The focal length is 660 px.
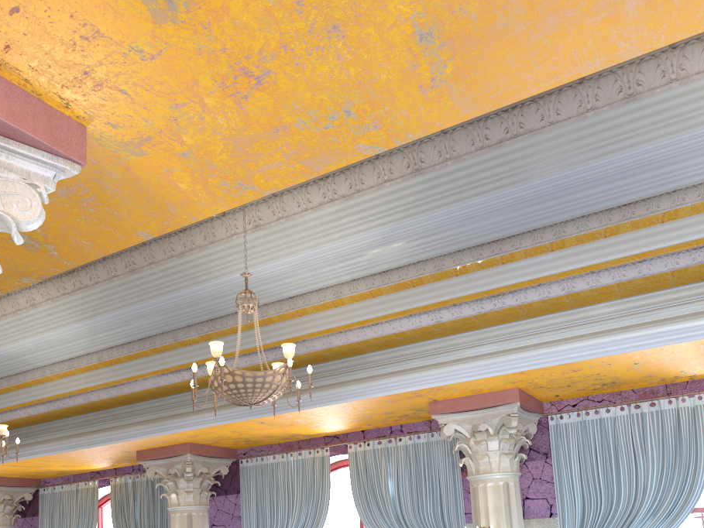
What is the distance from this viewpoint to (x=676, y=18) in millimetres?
2315

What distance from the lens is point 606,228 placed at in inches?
223

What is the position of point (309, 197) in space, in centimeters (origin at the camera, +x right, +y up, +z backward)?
(-38, 57, -642)

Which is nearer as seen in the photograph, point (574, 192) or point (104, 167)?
point (104, 167)

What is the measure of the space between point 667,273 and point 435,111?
13.0ft

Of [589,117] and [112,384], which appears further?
[112,384]

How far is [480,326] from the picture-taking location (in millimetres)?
6809

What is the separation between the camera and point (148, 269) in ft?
24.2

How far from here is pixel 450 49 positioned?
7.82 feet

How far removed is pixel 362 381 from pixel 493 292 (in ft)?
5.86

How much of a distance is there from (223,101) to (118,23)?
432 mm

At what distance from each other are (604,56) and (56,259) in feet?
8.91

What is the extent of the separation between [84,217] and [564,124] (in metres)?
3.68

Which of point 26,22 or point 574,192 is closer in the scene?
point 26,22

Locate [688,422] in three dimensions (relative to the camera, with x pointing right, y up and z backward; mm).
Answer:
(3644, -1659, -6935)

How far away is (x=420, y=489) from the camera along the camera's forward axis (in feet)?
26.9

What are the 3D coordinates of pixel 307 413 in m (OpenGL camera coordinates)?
(-0.54, -1.73, -7.70)

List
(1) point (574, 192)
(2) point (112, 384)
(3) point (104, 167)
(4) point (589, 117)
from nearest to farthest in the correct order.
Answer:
(3) point (104, 167) → (4) point (589, 117) → (1) point (574, 192) → (2) point (112, 384)

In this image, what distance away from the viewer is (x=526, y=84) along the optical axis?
8.38 feet

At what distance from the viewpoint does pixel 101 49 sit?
2.30 m

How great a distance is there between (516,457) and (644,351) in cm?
203

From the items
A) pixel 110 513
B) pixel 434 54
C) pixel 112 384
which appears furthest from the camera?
pixel 110 513

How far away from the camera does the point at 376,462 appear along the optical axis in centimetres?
862
